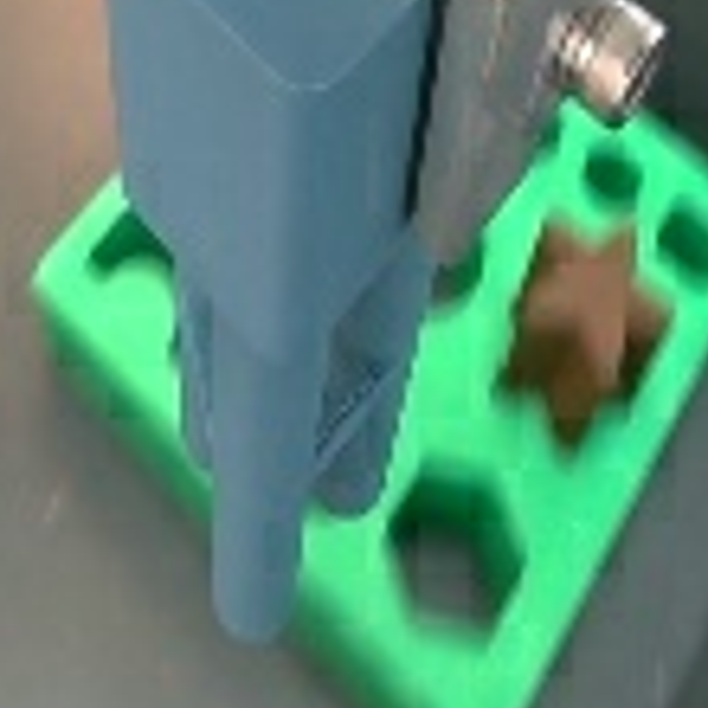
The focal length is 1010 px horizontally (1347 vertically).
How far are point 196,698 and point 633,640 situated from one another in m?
0.180

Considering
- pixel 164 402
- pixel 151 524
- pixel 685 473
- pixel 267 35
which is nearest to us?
pixel 267 35

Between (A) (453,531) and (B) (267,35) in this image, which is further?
(A) (453,531)

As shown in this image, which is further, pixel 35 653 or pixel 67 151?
pixel 67 151

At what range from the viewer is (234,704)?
40.8cm

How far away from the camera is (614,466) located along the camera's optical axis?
0.407m

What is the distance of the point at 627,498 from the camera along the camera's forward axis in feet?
1.323

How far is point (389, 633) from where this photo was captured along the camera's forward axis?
0.375 m

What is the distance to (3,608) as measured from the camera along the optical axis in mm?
410

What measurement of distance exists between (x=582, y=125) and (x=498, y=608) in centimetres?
16.7

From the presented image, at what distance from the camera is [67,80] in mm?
507

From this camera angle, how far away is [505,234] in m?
0.441

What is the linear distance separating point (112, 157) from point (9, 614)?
0.581ft

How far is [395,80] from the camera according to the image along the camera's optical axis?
111mm

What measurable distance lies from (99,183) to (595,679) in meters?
0.281

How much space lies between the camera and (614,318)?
373 mm

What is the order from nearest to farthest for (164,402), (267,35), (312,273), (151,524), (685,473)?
(267,35), (312,273), (164,402), (151,524), (685,473)

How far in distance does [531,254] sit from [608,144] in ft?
0.298

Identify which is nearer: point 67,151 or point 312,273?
point 312,273

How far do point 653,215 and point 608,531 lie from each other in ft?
0.381

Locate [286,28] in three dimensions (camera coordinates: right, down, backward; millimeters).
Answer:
(-7, -25, -103)

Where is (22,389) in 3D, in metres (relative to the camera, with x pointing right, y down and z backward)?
(-0.150, 0.012, -0.445)

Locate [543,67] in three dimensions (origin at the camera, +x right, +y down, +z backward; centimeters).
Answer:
(2.2, -2.5, -11.8)
